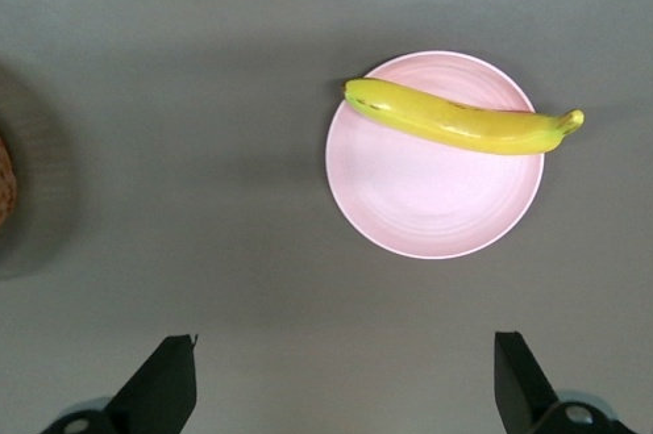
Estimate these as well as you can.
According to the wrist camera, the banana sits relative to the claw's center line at 5.9cm up.
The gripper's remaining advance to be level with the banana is 27.7cm.
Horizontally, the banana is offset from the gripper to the right.
